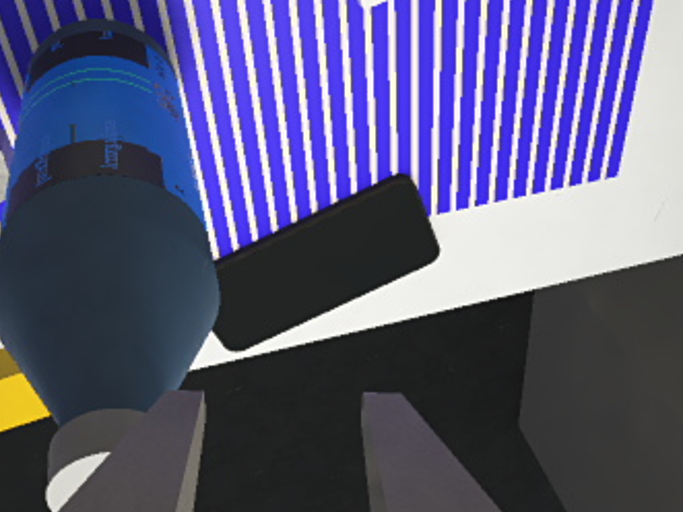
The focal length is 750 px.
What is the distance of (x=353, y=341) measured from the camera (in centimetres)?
150.6

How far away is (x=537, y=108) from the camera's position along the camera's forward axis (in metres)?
0.414

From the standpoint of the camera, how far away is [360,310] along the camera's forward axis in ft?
1.557

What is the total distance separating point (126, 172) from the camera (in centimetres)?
22.7

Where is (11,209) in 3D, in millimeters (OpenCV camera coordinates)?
(-103, -14, 227)

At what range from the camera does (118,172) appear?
0.741 feet

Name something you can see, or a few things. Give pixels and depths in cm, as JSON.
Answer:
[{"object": "bottle", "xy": [102, 242], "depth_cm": 20.3}, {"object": "phone", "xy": [322, 263], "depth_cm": 43.1}]

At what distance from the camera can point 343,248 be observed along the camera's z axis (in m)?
0.428

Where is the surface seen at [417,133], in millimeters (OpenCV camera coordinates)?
(40, -66, 403)

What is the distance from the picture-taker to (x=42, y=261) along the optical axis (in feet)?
0.659

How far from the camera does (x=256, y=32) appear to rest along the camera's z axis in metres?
0.345
